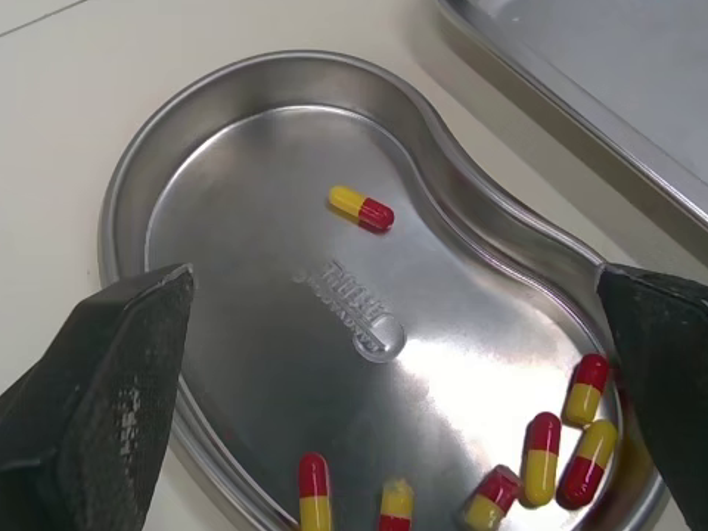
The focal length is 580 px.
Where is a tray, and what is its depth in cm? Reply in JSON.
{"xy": [480, 289], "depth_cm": 17.3}
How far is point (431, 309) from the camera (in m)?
0.172
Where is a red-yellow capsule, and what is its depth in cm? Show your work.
Position in the image: (348, 201)
Edges: (329, 192), (391, 223)
Size in pixels = √((391 - 329)² + (223 - 192)²) = 69 px
Physical size ≈ 2.3 cm
Depth = focal length · physical size / size in pixels = 580 · 2.3 / 69 = 19.3 cm
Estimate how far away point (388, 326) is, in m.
0.170
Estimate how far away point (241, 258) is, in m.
0.183
